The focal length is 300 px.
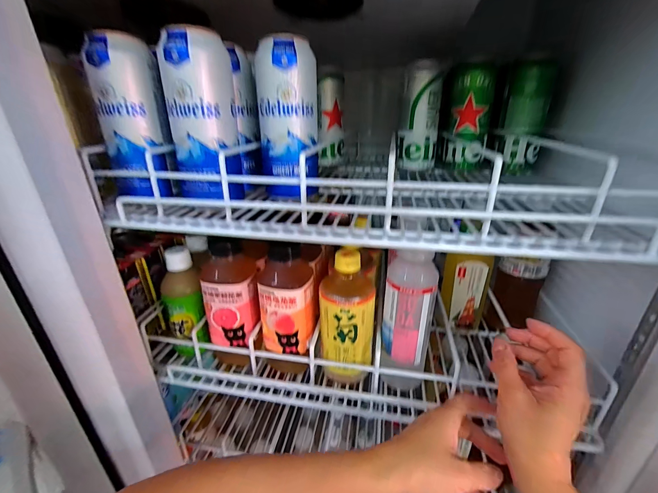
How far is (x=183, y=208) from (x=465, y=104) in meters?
0.43

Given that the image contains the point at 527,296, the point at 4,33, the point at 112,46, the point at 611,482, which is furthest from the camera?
the point at 527,296

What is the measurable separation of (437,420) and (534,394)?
8.7cm

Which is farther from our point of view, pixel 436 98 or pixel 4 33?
pixel 436 98

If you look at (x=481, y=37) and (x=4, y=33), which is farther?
(x=481, y=37)

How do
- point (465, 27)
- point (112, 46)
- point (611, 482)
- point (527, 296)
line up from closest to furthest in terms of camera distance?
point (112, 46), point (611, 482), point (465, 27), point (527, 296)

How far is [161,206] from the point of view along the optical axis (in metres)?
0.33

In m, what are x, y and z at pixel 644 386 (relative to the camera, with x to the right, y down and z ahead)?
(0.307, 0.136, 0.296)

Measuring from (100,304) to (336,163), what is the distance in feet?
1.39

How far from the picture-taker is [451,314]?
1.570 feet

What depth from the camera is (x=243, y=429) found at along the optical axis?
1.934 ft

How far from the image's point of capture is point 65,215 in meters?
0.26

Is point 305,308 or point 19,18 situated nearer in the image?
point 19,18

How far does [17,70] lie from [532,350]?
0.51 m

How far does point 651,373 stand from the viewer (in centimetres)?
29.1

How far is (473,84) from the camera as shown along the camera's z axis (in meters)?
0.46

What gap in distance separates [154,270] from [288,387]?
0.27 m

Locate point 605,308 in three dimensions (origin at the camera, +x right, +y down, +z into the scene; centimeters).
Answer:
(34.0, 7.6, 37.5)

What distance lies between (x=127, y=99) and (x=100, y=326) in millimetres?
238

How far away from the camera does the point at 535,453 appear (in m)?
0.25

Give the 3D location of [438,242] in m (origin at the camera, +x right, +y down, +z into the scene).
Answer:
(0.093, -0.004, 0.258)

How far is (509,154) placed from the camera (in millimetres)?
487

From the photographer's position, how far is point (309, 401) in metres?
0.38
